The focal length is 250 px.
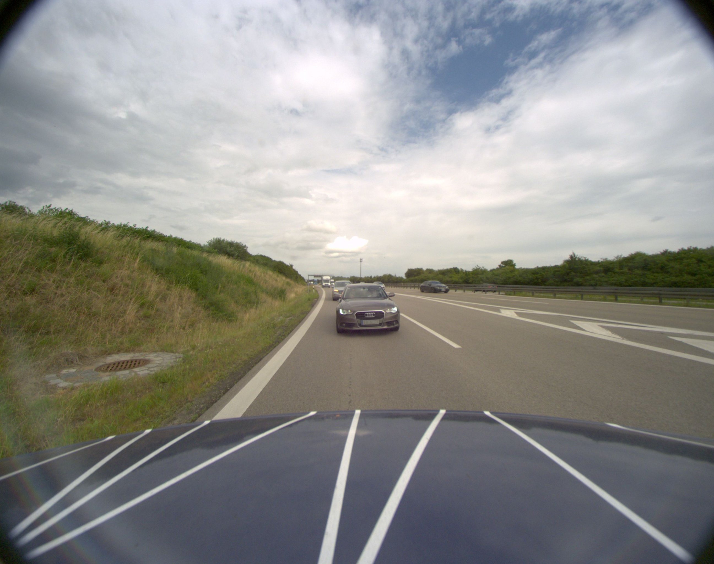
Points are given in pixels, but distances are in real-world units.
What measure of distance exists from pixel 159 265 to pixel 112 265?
3019 mm

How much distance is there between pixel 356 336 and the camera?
24.7 feet

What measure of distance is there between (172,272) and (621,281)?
150ft

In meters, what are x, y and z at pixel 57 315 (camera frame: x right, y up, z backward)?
(-6.46, -0.66, -5.38)

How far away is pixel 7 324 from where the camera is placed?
5239mm

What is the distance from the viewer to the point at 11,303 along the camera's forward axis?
5.73m

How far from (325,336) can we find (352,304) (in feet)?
4.17

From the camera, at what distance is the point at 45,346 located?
515 cm

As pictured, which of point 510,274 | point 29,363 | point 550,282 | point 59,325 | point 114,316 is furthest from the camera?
point 510,274

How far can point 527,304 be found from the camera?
1552 centimetres

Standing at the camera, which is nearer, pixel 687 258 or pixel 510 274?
pixel 687 258

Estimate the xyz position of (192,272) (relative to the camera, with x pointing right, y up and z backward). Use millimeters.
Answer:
(-9129, 694, -13757)

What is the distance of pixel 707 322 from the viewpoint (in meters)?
8.62

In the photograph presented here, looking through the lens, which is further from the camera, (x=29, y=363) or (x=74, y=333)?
(x=74, y=333)

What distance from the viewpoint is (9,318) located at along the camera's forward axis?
5.43 m

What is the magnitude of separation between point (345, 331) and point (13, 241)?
34.6 feet

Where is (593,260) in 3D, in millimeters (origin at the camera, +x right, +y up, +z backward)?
(34446, 3519, -36792)

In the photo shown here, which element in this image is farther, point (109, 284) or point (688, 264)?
point (688, 264)

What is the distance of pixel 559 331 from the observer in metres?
7.50

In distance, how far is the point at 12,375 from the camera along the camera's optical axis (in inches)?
166

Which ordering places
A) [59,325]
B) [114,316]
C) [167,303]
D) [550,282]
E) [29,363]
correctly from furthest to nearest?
[550,282]
[167,303]
[114,316]
[59,325]
[29,363]

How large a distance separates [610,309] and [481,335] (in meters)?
10.7

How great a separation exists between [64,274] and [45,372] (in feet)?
17.3
